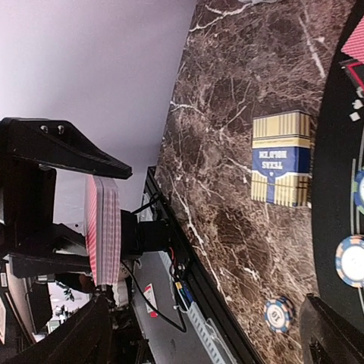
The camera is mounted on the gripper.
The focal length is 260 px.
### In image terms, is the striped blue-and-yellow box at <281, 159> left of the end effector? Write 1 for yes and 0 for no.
0

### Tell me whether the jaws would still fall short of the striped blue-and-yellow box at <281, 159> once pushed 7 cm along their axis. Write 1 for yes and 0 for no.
1

